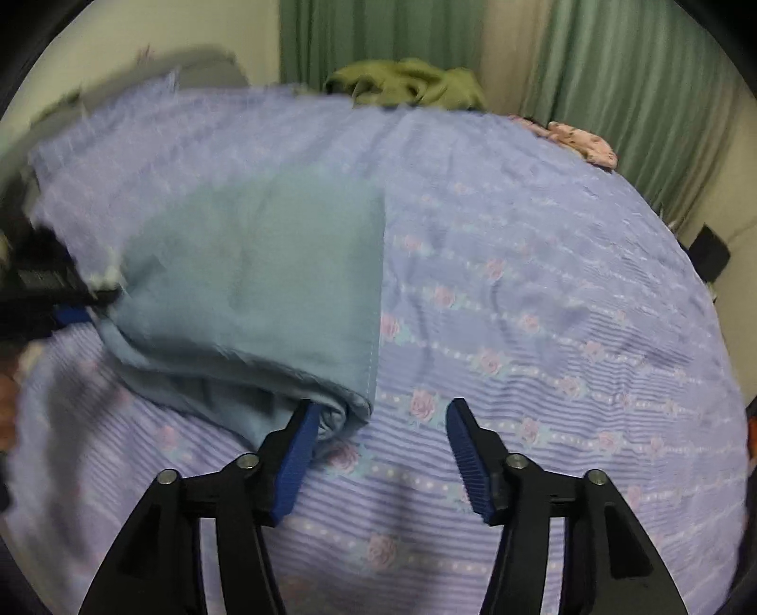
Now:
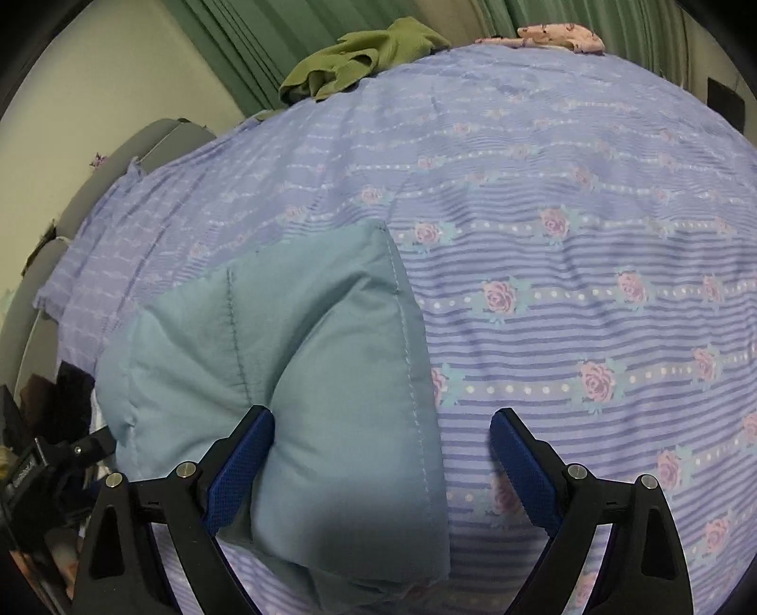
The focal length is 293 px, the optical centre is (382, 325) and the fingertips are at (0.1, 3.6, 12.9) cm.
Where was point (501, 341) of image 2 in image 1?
[437, 318]
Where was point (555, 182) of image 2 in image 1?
[507, 247]
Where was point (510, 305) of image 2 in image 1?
[449, 302]
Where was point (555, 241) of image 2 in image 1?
[490, 280]
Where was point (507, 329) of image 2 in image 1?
[442, 313]
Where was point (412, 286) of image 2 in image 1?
[392, 270]
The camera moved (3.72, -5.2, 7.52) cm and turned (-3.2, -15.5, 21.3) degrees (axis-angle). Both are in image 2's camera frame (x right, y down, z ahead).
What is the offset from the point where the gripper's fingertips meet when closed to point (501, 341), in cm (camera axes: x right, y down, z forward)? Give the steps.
Match in image 1: (437, 318)
Lens distortion: small
Without the rotation = (437, 318) rotated by (3.2, 15.5, -21.3) degrees = (514, 263)
Shift in y = 263 - 341 = -78 px
Pixels from centre = 263 - 325 = -62 px
Depth = (focal length × move down - pixels from centre × move ahead) / shift = (293 × (-5.2) - (-62) × 7.52) / (-78) = (-1523.6 - (-466.24)) / (-78) = -1057.36 / (-78) = 13.6 cm
Right of the camera ≈ 5.8 cm
Down from the camera ≈ 0.8 cm
Offset = (right, down, depth) - fingertips = (5.8, 0.8, 13.6) - (0.1, 3.6, 12.9) = (5.7, -2.8, 0.7) cm
Between the fingers? no
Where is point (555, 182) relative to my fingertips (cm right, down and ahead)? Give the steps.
Match in image 1: (507, 247)
Lens distortion: too large to triangulate
Estimated depth ≈ 16.9 cm
Right of the camera ≈ 12.8 cm
Down from the camera ≈ -10.5 cm
Offset = (right, down, depth) - fingertips = (12.8, -10.5, 16.9) - (0.1, 3.6, 12.9) = (12.7, -14.1, 4.0) cm
Between the fingers? no
